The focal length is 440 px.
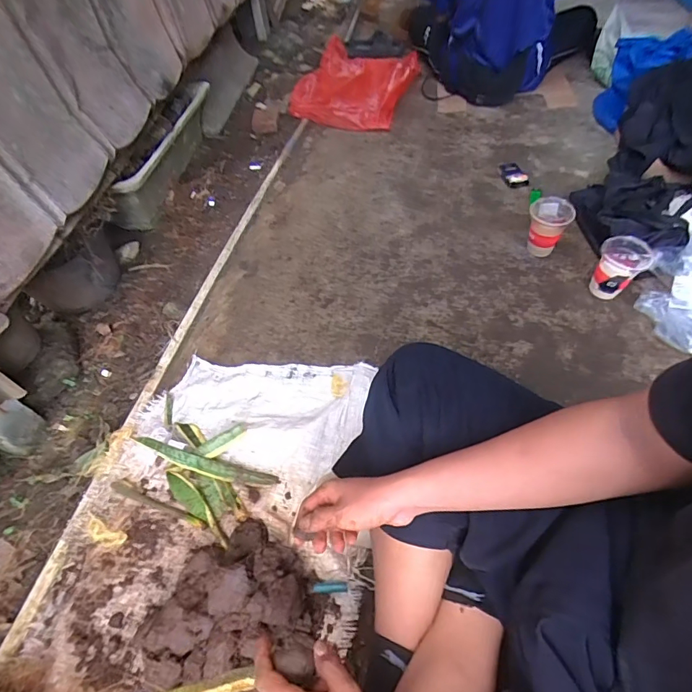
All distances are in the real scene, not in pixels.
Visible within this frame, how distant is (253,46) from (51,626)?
166.2cm

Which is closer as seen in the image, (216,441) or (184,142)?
(216,441)

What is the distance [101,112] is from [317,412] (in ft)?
2.256

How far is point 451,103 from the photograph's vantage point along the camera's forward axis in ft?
5.056

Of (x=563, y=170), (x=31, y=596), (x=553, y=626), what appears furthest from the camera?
(x=563, y=170)

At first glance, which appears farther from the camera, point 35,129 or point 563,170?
point 563,170

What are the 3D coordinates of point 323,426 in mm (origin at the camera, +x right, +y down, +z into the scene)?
(-41, 146, 796)

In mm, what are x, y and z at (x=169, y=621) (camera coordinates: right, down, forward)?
(-243, 380, 605)

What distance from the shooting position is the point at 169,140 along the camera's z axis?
109.2cm

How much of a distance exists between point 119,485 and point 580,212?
1.142m

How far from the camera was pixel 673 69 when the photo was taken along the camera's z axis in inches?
53.42

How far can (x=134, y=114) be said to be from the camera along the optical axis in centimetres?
87.4

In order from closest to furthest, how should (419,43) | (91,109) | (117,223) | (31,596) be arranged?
(31,596) < (91,109) < (117,223) < (419,43)

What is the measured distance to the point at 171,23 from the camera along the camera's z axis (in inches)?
37.65

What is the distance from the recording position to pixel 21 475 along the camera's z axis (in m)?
0.789

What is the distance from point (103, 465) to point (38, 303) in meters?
0.469

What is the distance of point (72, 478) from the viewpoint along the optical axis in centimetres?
78.4

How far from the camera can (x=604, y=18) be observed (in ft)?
6.935

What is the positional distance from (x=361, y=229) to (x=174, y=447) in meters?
0.701

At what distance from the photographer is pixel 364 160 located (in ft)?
4.432

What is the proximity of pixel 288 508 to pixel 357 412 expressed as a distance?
19.8 cm

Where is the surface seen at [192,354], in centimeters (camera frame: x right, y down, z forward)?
(-32.3, 1.8, 92.3)

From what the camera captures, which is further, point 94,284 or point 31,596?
point 94,284
